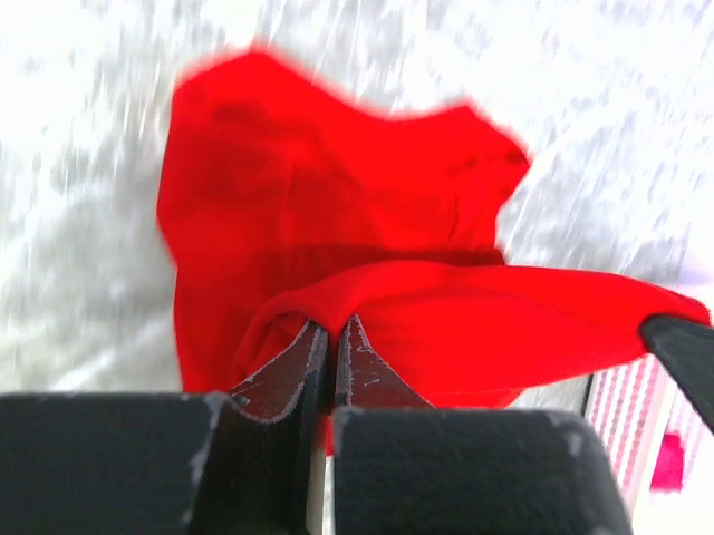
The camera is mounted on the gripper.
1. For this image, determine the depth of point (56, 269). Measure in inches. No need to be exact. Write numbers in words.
seven inches
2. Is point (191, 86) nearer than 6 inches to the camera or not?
no
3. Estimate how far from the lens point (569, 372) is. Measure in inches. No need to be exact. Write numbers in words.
nine inches
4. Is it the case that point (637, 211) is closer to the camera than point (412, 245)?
no
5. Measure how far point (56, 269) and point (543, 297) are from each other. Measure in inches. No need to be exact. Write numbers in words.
nine inches
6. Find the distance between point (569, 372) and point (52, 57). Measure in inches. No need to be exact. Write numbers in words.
eleven inches
